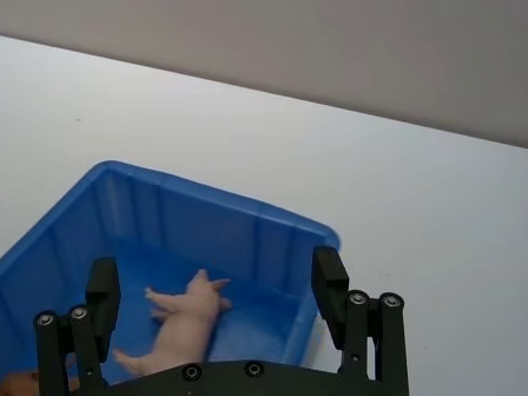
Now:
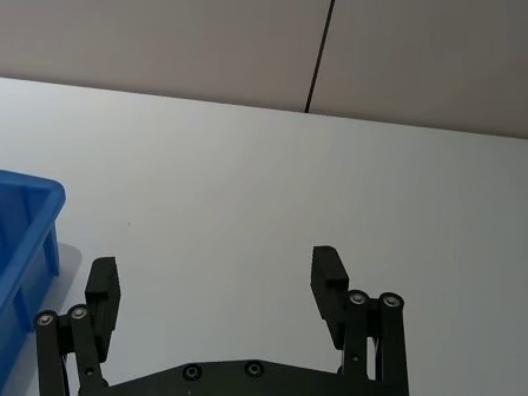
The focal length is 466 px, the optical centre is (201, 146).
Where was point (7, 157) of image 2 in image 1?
[245, 174]
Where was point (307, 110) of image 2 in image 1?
out of view
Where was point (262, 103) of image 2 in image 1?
out of view
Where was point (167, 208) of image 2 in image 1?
[426, 262]
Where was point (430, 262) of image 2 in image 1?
out of view
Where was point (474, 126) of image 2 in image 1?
out of view
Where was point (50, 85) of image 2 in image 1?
[280, 97]
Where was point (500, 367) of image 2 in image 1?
out of view
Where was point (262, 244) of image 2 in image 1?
out of view
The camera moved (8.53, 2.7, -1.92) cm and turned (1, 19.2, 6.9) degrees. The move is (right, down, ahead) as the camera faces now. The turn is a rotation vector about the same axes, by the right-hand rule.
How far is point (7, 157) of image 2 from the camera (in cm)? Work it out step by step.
Match in image 1: (245, 174)
Lens distortion: small
Without the rotation = (245, 174) rotated by (-1, -19.2, -6.9) degrees = (91, 187)
Shift in x = 91 - 7 = 84 px
Pixels from centre = 91 - 201 = -110 px
Depth = (focal length * move right - pixels from centre * move ahead) / shift = (466 * 8.53 - (-110) * (-1.92)) / 84 = (3974.98 - 211.2) / 84 = 3763.78 / 84 = 44.8 cm
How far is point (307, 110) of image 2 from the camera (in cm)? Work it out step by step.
Match in image 1: out of view, so can't triangulate
Depth ~ 56.0 cm
